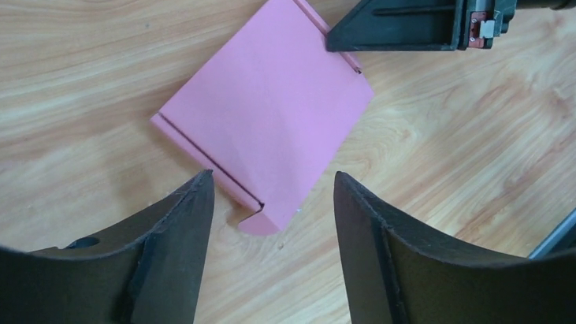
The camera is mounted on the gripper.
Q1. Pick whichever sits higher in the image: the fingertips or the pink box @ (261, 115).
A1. the pink box @ (261, 115)

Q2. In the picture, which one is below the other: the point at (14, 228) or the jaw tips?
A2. the point at (14, 228)

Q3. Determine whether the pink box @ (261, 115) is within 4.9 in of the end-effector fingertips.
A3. yes

